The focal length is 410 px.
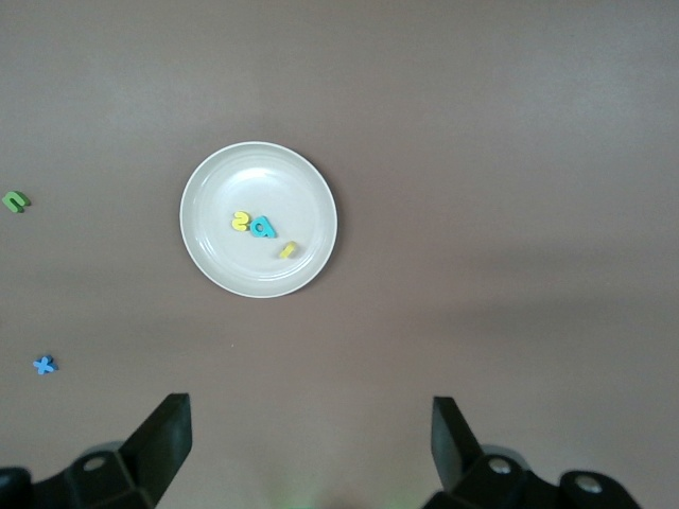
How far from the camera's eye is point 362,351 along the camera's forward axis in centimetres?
58.0

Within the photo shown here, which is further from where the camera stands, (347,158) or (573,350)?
(573,350)

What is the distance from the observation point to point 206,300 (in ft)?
1.869

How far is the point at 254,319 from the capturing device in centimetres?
57.4

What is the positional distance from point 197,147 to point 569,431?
65.7 centimetres

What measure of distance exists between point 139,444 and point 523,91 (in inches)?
21.11

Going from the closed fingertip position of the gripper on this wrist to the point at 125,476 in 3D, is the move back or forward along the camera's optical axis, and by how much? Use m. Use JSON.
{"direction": "back", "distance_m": 0.059}

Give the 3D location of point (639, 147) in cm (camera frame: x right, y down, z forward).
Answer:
(37.1, -13.5, 50.8)

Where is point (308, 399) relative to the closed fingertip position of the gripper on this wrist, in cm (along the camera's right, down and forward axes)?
(-3.9, 15.0, 43.7)

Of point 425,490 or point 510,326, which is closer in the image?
point 510,326

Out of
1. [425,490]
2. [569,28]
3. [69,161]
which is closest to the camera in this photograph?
[569,28]

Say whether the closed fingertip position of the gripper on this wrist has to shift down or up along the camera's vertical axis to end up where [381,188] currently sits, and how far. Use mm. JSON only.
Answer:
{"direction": "up", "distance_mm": 147}

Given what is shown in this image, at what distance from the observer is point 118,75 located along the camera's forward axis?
505 millimetres

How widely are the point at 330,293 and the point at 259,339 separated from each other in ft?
0.405

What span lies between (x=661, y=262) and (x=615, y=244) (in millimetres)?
68

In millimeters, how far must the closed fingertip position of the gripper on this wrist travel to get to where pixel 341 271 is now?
392

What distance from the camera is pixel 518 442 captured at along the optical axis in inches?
23.86

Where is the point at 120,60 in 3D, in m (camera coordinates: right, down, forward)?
(-0.273, -0.241, 0.500)

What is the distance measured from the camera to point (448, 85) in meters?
0.497

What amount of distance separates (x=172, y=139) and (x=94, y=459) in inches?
19.07

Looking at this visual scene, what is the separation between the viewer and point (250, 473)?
63.4 cm

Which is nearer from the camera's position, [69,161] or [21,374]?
[69,161]

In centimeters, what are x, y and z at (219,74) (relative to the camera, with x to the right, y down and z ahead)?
(-15.1, -22.3, 50.1)

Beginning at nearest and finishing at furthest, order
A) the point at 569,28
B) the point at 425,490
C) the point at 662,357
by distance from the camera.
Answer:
the point at 569,28, the point at 662,357, the point at 425,490

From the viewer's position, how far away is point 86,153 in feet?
1.728

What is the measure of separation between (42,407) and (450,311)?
24.57 inches

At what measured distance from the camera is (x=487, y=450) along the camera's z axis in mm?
610
